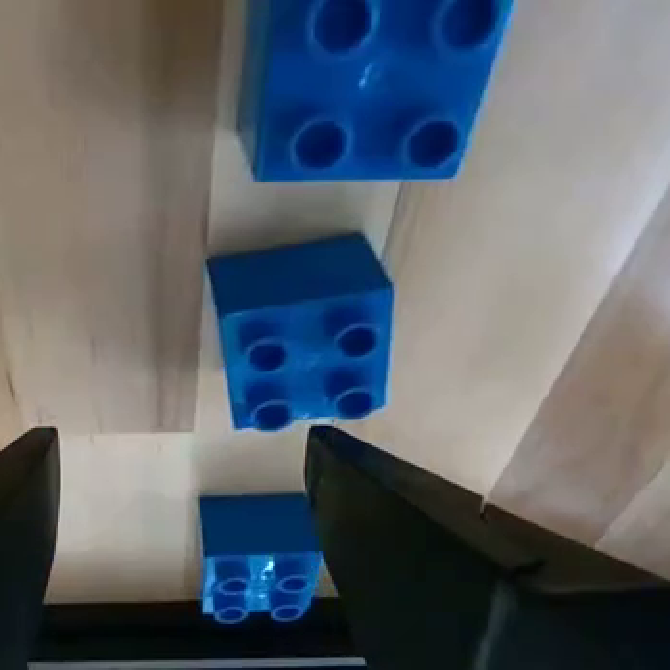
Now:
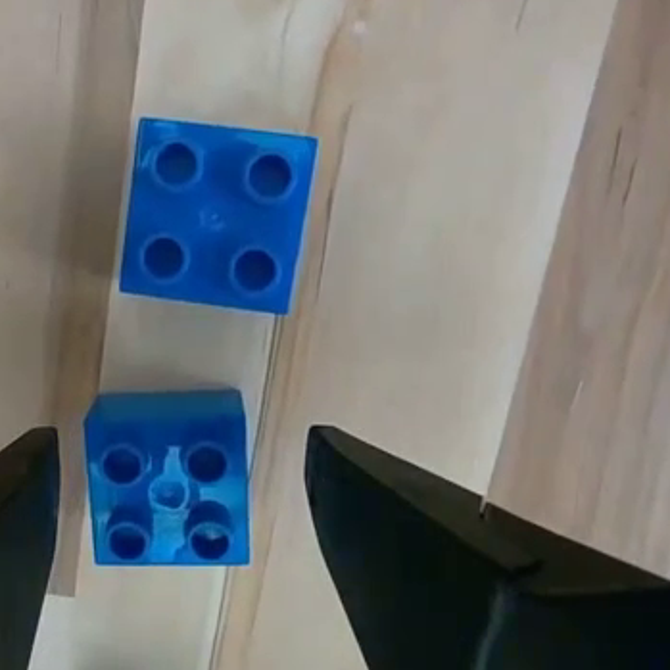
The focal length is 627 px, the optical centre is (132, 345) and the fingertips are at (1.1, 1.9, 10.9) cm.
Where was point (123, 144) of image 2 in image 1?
out of view
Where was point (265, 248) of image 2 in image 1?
[450, 117]
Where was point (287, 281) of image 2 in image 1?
[463, 146]
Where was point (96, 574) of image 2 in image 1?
[214, 413]
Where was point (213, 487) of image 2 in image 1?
[361, 358]
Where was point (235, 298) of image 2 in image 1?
[401, 175]
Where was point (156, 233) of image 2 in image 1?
[312, 116]
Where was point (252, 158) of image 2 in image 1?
[445, 2]
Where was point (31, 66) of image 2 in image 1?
out of view
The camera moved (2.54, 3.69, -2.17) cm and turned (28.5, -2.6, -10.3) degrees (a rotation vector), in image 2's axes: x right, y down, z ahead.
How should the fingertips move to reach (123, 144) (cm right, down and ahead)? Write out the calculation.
Match in image 1: out of view, so can't triangulate
Estimated depth ~ 12.8 cm
Right of the camera = (x - centre x) * depth / focal length = (123 - 132) * 12.8 / 627 = -0.2 cm
Down from the camera = (y - centre y) * depth / focal length = (144 - 345) * 12.8 / 627 = -4.1 cm
From the fingertips = (right, down, depth) - fingertips = (-0.2, -4.1, 12.8) - (1.1, 1.9, 10.9) = (-1.3, -6.0, 1.9) cm
Is that point where the fingertips would close? no
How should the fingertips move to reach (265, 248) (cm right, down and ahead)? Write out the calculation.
Match in image 1: (450, 117)
Lens distortion: small
Corrected for the turn = (450, 117) rotated by (-28.5, 2.6, 10.3) degrees = (484, 498)
Parallax in y = 498 - 248 = 250 px
Pixels from centre = 498 - 345 = 153 px
Depth = (focal length * move down - pixels from centre * move ahead) / parallax = (627 * 3.69 - 153 * (-2.17)) / 250 = (2313.63 - (-332.01)) / 250 = 2645.64 / 250 = 10.6 cm
Right of the camera = (x - centre x) * depth / focal length = (265 - 132) * 10.6 / 627 = 2.2 cm
Down from the camera = (y - centre y) * depth / focal length = (248 - 345) * 10.6 / 627 = -1.6 cm
From the fingertips = (right, down, depth) - fingertips = (2.2, -1.6, 10.6) - (1.1, 1.9, 10.9) = (1.1, -3.5, -0.3) cm
Is that point where the fingertips would close? no
